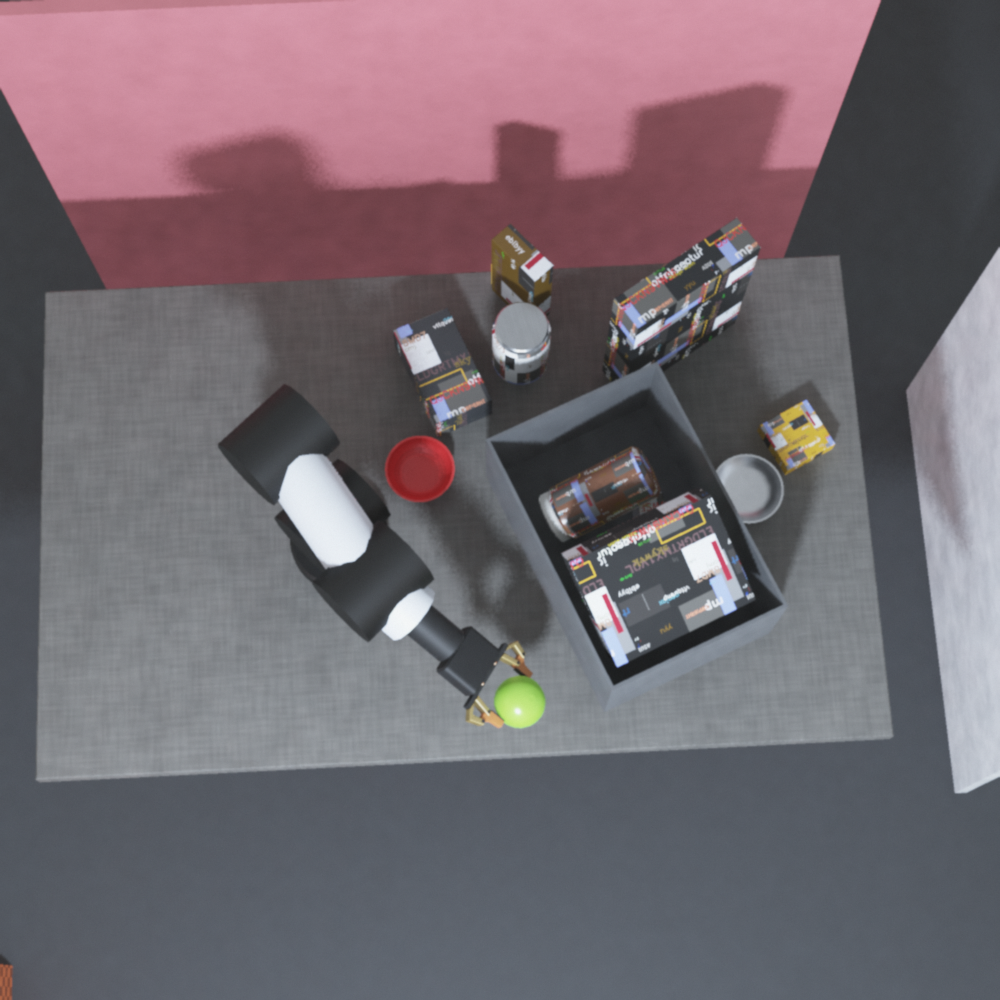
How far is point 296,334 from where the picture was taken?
2666mm

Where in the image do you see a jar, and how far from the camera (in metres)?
(521, 343), 2.522 metres

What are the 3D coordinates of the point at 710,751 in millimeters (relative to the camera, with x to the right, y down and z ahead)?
(368, 440, 3165)

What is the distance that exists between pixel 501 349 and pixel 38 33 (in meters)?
0.749

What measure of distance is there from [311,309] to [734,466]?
664 millimetres

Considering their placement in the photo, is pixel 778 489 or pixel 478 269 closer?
pixel 778 489

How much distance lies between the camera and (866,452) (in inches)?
130.64

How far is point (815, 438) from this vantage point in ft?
8.515

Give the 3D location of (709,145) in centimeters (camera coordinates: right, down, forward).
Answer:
(32.4, -54.8, 279.6)

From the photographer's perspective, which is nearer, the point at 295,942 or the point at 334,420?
the point at 334,420

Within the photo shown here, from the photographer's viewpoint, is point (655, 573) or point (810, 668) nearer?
point (655, 573)

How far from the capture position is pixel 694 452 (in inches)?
97.60

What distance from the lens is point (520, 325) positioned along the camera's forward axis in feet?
8.299

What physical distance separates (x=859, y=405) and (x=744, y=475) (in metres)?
0.815

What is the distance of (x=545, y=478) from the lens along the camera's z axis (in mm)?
2603

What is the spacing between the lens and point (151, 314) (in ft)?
8.774

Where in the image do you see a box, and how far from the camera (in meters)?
[658,576], 2.364 meters

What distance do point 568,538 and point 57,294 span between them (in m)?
0.854

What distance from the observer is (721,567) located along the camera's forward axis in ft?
7.791
